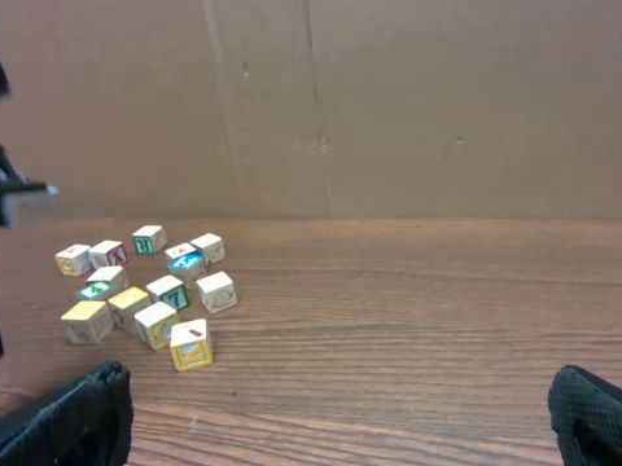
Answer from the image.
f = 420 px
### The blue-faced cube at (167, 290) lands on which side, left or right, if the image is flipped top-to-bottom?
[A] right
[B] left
B

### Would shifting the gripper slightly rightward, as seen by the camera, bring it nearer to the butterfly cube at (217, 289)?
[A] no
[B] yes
A

